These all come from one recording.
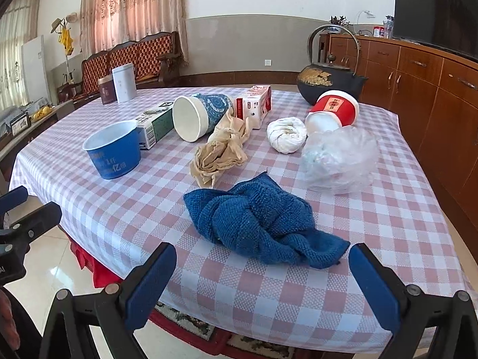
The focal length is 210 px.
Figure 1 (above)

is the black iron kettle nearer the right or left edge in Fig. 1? Right
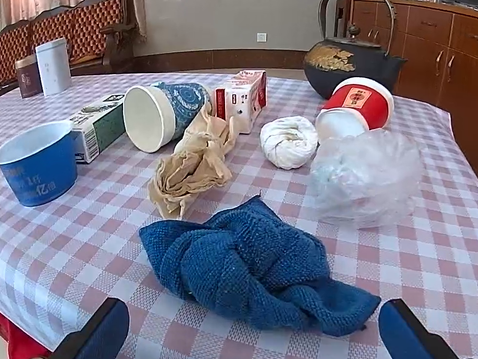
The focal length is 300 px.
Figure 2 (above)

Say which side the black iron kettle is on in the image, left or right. Right
